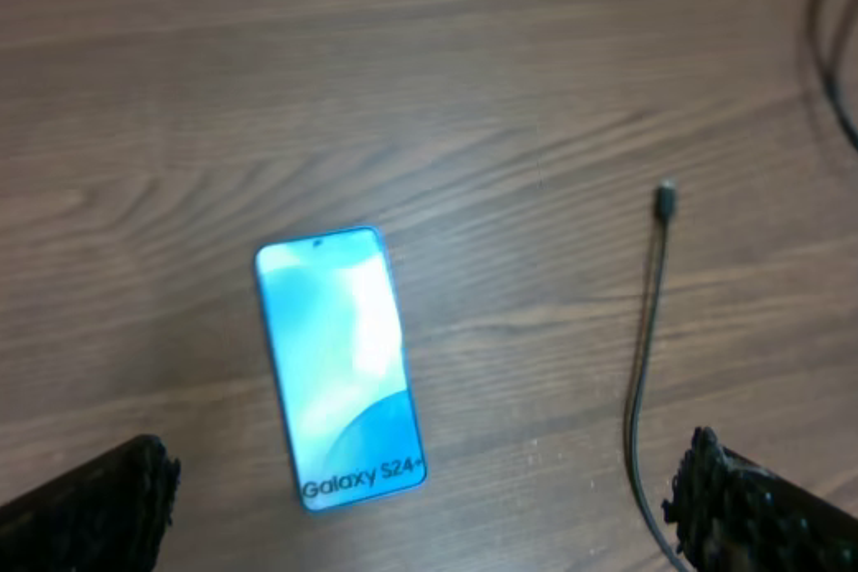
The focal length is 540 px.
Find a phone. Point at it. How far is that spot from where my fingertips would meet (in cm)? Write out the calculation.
Where the fingertips would meet: pixel (427, 465), depth ≈ 9.5 cm
Phone: pixel (323, 274), depth ≈ 31.8 cm
Ahead = object depth - fingertip depth = 31.8 - 9.5 = 22.3 cm
Right of the fingertips ≈ -6.4 cm
Down from the fingertips ≈ -3.5 cm
Straight-line distance = √(ahead² + right² + down²) = √(22.3² + (-6.4)² + (-3.5)²) = 23.5 cm
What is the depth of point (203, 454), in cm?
30.4
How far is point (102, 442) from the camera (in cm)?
29.5
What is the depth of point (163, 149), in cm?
31.5
